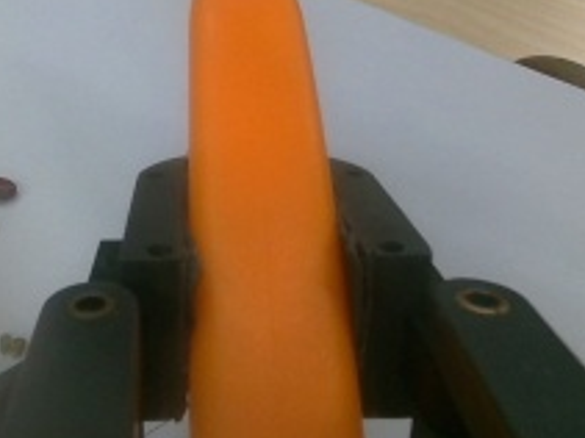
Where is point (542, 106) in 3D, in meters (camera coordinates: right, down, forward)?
(0.093, -0.043, 0.243)

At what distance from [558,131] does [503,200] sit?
43 mm

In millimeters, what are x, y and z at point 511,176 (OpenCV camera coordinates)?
(74, -15, 221)

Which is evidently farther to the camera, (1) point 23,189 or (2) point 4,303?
(1) point 23,189

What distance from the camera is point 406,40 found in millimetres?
258

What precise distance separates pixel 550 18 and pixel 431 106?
0.384 ft

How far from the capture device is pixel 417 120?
0.759 feet

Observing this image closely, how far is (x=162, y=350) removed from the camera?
0.08 metres

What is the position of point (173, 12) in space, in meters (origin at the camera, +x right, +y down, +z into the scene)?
(-0.052, -0.091, 0.254)

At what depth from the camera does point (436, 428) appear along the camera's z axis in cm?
7.5

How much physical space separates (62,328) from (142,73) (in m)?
0.18

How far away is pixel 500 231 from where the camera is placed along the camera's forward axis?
0.21 m

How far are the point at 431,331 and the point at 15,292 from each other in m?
0.14

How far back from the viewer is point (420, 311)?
0.08 meters

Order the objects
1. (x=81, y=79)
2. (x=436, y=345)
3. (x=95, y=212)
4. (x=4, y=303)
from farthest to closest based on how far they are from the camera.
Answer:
(x=81, y=79), (x=95, y=212), (x=4, y=303), (x=436, y=345)

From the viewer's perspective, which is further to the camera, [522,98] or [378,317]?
[522,98]

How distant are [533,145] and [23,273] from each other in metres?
0.18

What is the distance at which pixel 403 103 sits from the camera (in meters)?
0.24

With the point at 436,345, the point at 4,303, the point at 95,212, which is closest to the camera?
the point at 436,345

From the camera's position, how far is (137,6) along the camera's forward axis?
25.4cm

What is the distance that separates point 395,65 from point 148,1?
0.363 feet

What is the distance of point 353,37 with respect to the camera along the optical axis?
0.26m

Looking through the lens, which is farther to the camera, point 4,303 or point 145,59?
point 145,59
